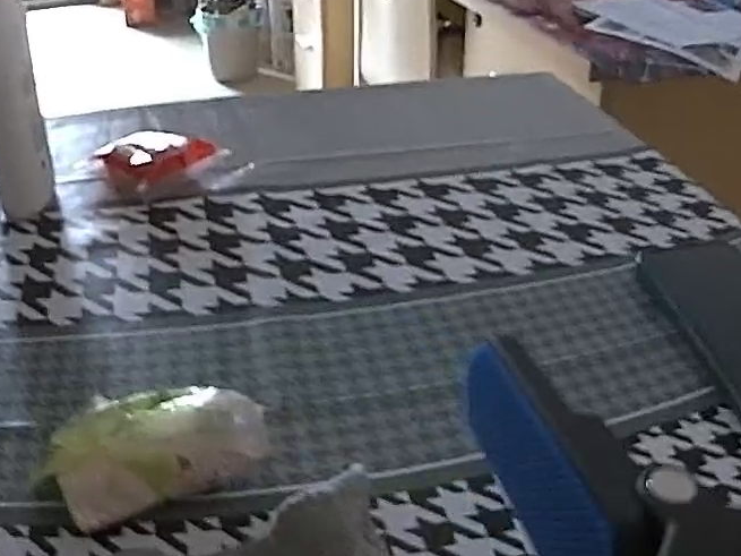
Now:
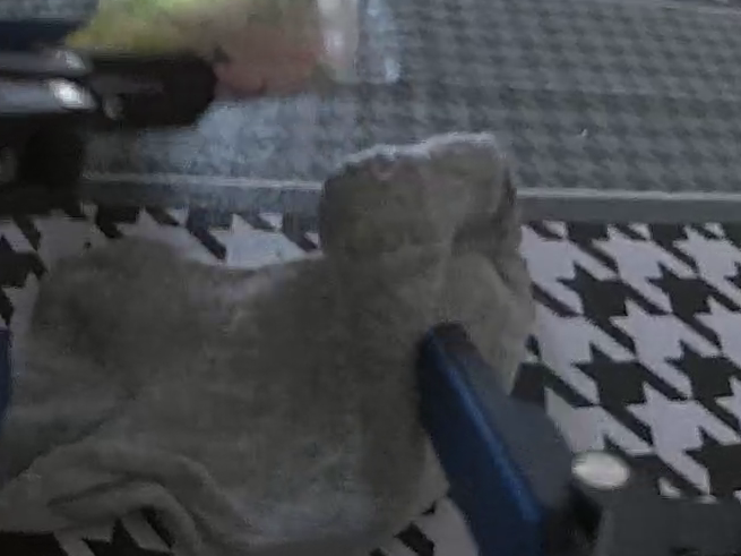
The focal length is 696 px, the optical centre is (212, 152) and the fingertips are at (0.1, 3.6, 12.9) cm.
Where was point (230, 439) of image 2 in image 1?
out of view
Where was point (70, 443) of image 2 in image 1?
out of view
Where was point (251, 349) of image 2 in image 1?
out of view
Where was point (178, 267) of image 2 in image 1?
out of view
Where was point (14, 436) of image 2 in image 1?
out of view
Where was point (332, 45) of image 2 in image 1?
[247, 443]
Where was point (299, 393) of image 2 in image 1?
out of view
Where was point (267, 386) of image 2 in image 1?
out of view
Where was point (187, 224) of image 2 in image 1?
[156, 532]
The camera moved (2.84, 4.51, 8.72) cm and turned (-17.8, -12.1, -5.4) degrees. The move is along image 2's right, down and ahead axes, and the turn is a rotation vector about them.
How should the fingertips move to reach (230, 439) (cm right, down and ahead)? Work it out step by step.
Same point in image 1: out of view, so can't triangulate
Depth ≈ 12.3 cm
Right of the camera ≈ 0.3 cm
Down from the camera ≈ 5.4 cm
From the fingertips = (right, down, depth) − fingertips = (0.3, 5.4, 12.3) − (0.1, 3.6, 12.9) = (0.2, 1.8, -0.6) cm
Between the fingers? maybe
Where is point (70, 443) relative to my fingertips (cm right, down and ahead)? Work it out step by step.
Same point in image 1: out of view, so can't triangulate
Depth ≈ 11.9 cm
Right of the camera ≈ -2.6 cm
Down from the camera ≈ 5.4 cm
From the fingertips = (right, down, depth) − fingertips = (-2.6, 5.4, 11.9) − (0.1, 3.6, 12.9) = (-2.7, 1.8, -1.0) cm
Between the fingers? maybe
